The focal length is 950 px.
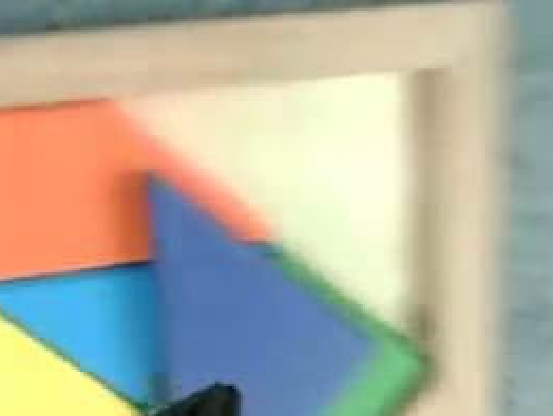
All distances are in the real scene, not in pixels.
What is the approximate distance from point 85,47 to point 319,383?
0.229 feet

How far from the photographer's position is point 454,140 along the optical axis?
0.166 m

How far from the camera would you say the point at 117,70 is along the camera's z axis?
150 mm

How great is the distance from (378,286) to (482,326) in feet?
0.074

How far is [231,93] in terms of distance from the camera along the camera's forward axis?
0.157m

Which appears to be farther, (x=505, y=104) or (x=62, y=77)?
(x=505, y=104)

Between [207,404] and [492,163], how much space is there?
3.15 inches

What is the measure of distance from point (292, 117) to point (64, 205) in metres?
0.040

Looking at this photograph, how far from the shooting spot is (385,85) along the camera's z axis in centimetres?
16.4

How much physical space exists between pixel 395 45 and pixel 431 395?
0.065 meters

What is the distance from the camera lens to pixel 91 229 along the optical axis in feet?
0.502

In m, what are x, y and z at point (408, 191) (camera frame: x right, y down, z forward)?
(0.024, -0.003, 0.170)

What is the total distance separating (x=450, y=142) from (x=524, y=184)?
0.022 m

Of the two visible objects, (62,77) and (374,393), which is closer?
(62,77)

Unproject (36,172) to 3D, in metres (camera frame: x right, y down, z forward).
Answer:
(-0.037, -0.006, 0.149)

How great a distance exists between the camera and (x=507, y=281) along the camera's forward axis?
18.3cm

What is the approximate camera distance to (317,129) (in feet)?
0.536

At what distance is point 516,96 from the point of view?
0.173m

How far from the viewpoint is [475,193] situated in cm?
17.1

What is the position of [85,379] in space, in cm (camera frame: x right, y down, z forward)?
(-3.2, 2.8, 15.8)

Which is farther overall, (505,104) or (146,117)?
(505,104)
